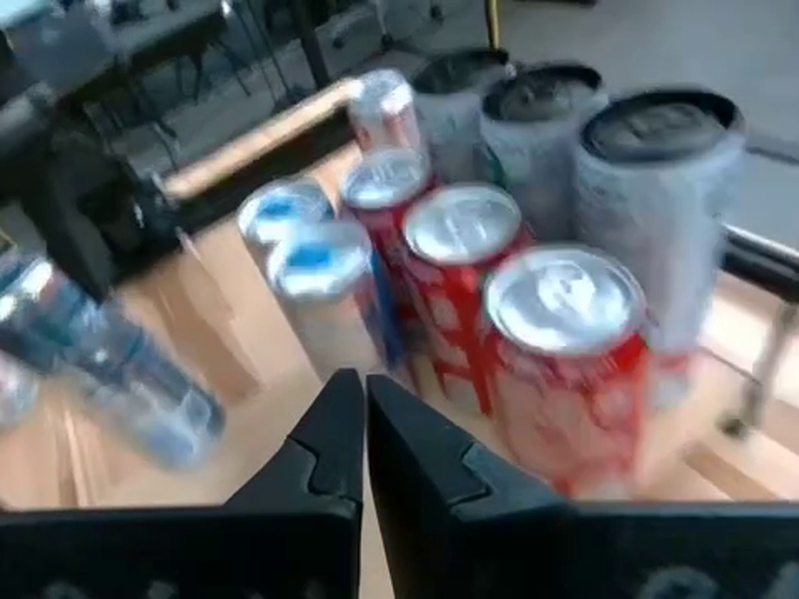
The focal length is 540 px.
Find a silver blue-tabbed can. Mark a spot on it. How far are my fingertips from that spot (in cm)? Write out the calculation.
Where the fingertips would meet: pixel (375, 391), depth ≈ 10.9 cm
Silver blue-tabbed can: pixel (25, 306), depth ≈ 22.7 cm
Ahead = object depth - fingertip depth = 22.7 - 10.9 = 11.8 cm
Right of the fingertips ≈ -13.6 cm
Down from the fingertips ≈ -1.5 cm
Total distance = sqrt(ahead^2 + right^2 + down^2) = sqrt(11.8^2 + (-13.6)^2 + (-1.5)^2) = 18.1 cm
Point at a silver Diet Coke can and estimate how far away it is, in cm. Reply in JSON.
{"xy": [540, 102], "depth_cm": 24.6}
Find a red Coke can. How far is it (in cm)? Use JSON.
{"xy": [563, 293], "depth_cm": 20.6}
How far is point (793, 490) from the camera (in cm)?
27.8
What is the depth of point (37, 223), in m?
0.23
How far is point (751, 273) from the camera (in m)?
0.37
